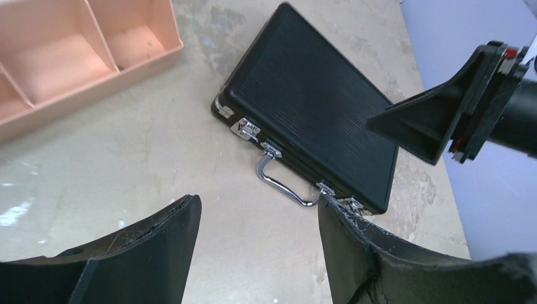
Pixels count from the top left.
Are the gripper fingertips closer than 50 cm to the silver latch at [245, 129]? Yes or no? Yes
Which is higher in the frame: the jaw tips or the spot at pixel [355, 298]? The jaw tips are higher in the frame.
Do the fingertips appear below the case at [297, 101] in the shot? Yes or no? Yes.
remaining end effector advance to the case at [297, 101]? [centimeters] The forward offset of the case at [297, 101] from the gripper's fingertips along the gripper's axis is 21.8 cm.
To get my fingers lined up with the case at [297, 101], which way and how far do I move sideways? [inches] In the left-right direction, the case at [297, 101] is displaced from the claw by 1.6 in to the right.
